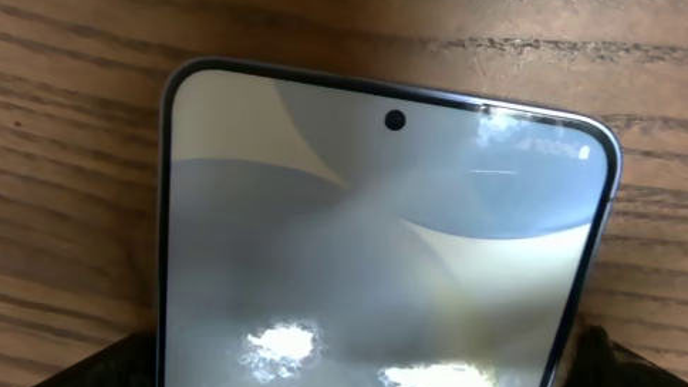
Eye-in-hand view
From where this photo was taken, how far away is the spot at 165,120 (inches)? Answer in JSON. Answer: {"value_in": 3.3}
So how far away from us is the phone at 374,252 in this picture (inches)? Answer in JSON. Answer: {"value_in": 3.2}
